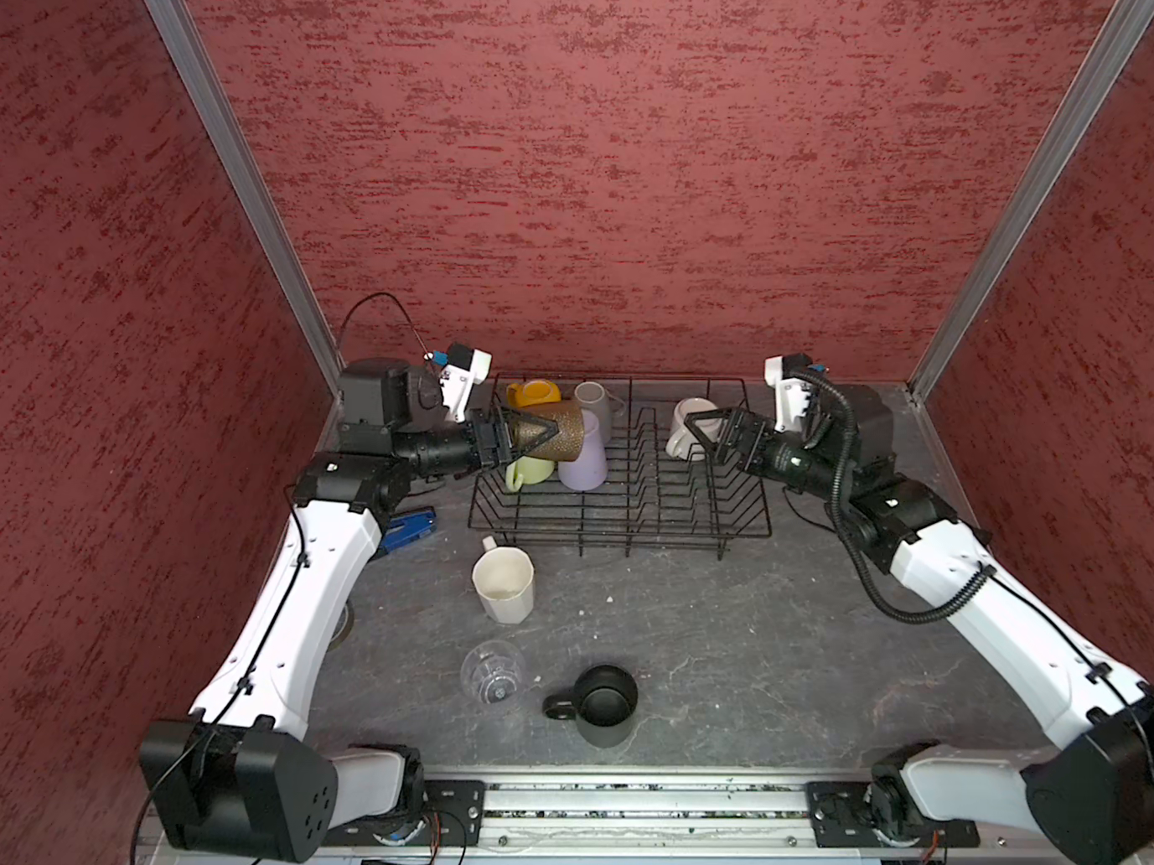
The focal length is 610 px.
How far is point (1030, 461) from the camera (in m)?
0.965
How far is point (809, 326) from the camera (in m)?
1.160
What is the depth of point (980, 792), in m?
0.555
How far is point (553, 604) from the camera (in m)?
0.934
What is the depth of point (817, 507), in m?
1.059
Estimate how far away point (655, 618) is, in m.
0.921
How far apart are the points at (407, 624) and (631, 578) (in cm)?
34.8
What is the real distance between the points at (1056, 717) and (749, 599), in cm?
51.4
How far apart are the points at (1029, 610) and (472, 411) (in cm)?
52.2
